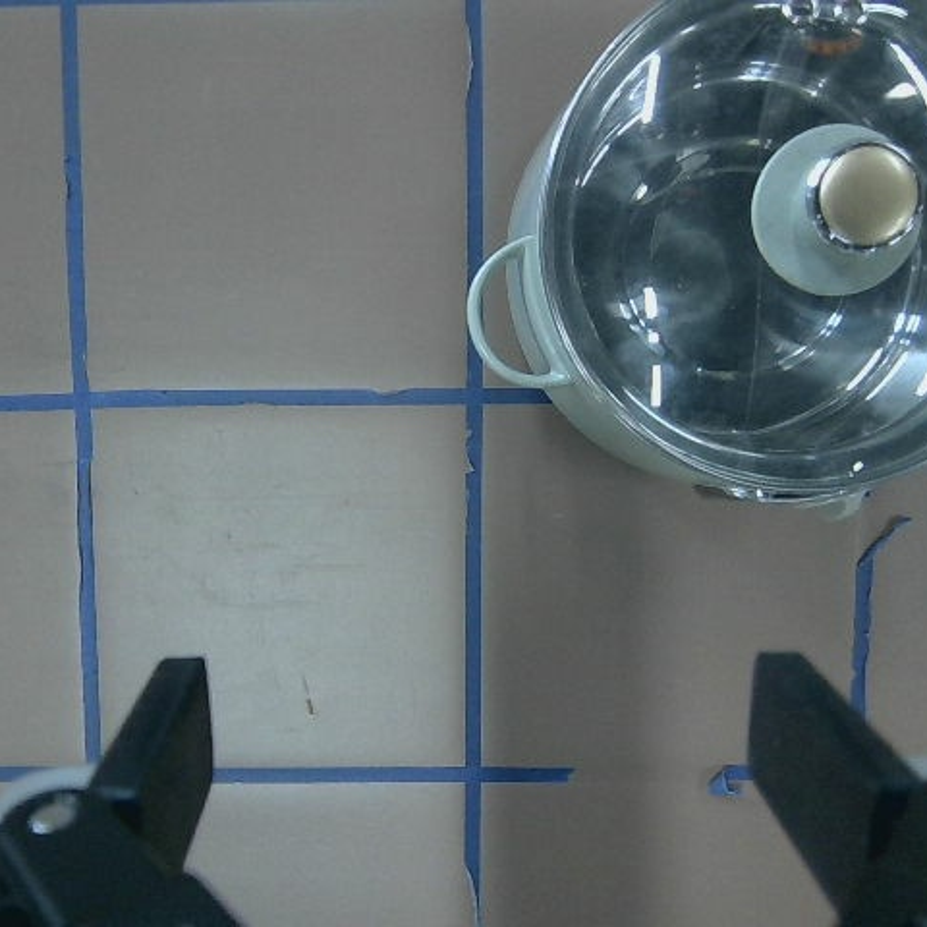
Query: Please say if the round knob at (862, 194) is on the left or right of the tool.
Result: right
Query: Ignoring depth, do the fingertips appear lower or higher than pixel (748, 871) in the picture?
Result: higher
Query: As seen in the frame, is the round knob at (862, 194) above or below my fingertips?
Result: above
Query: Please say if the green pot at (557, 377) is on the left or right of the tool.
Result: right
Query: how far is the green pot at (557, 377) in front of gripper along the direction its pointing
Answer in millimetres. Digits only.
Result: 275
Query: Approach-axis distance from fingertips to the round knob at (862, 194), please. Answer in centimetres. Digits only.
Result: 21.2
